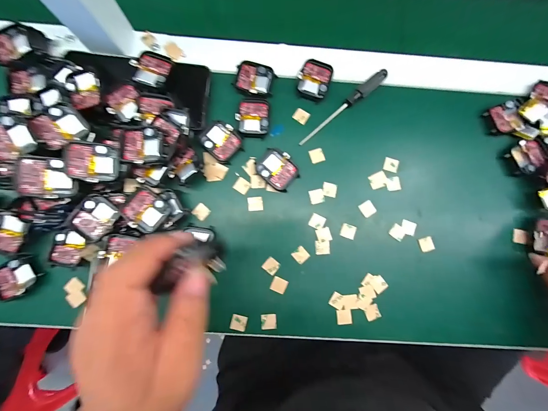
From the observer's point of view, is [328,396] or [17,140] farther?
[328,396]

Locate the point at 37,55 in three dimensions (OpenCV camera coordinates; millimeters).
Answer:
(-257, -163, 266)

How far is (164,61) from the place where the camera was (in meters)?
0.272

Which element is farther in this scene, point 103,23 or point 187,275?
point 103,23

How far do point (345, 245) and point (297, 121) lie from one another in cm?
15.6

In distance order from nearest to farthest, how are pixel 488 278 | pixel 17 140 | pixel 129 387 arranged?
pixel 129 387, pixel 17 140, pixel 488 278

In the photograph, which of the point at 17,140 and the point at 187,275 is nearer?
the point at 187,275

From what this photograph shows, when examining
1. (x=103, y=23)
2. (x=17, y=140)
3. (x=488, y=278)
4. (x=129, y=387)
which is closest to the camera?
(x=129, y=387)

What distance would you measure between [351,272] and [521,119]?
27.0 centimetres

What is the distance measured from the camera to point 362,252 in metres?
0.277

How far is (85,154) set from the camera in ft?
0.767

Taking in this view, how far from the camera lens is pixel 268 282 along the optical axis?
27.1cm

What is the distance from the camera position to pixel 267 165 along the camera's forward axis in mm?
276

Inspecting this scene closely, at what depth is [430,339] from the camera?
0.267m

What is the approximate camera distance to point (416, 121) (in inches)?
11.66

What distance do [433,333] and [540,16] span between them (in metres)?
0.851

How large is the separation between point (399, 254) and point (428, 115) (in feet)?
0.560

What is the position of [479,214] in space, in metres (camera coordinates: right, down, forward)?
(0.242, 0.011, 0.288)

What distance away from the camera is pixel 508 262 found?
0.281m

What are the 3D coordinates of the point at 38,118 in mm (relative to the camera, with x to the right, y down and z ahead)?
(-216, -80, 224)

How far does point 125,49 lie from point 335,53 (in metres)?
0.246

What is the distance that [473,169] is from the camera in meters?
0.295

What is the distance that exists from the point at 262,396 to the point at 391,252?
236mm
